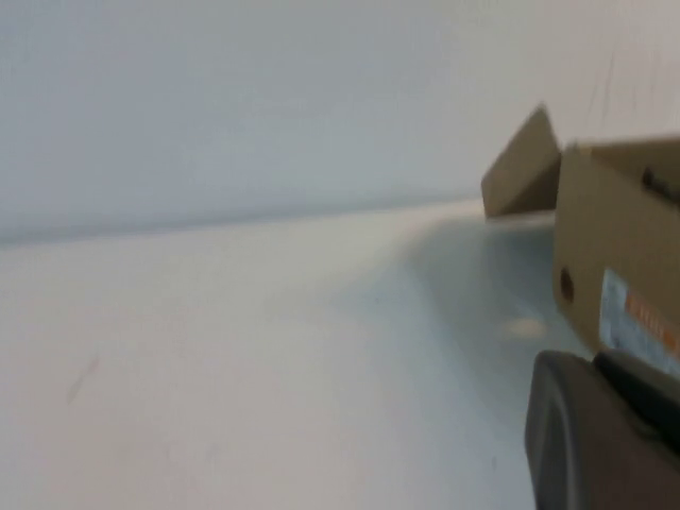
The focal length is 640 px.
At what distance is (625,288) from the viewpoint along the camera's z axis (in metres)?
0.386

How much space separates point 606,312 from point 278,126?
407 mm

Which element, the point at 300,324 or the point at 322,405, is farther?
the point at 300,324

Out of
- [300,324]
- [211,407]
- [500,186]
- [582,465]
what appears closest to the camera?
[582,465]

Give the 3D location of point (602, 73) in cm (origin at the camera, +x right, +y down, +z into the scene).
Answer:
(30.6, -22.5, 74.5)

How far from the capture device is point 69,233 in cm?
69.3

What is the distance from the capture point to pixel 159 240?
27.31 inches

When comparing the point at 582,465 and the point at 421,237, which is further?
the point at 421,237

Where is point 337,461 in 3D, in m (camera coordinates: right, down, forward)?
(0.001, 0.114, 0.383)

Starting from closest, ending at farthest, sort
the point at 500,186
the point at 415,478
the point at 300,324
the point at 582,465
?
the point at 582,465
the point at 415,478
the point at 300,324
the point at 500,186

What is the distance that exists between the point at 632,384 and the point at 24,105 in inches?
25.62

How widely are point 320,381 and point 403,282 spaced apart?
0.497 ft

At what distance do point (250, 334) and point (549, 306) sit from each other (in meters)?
0.238

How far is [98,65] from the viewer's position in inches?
24.52

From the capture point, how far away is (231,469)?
15.18 inches

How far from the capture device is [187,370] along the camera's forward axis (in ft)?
1.566

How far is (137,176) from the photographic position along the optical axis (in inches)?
26.86

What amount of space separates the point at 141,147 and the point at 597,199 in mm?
454

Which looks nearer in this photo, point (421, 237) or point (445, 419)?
point (445, 419)

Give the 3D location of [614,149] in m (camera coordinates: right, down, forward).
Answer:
(0.220, -0.095, 0.513)

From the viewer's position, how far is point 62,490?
0.382 m

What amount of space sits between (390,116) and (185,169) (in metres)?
0.232

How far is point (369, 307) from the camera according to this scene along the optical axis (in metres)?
0.533
